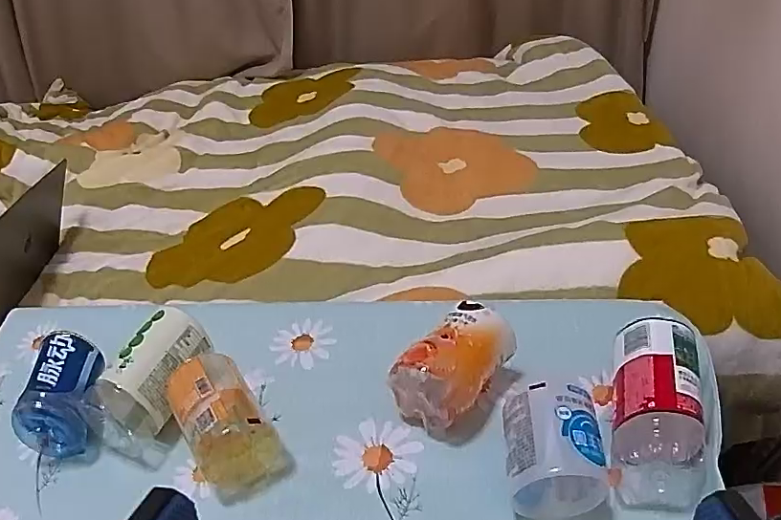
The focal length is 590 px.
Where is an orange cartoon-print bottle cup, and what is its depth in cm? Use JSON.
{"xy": [441, 374], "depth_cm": 38.5}
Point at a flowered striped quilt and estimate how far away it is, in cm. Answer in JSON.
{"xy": [522, 176], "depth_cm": 99.8}
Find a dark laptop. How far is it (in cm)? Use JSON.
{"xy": [21, 241], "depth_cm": 79.3}
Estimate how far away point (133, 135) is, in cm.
117.5
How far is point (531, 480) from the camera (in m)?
0.33
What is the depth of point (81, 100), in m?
1.51
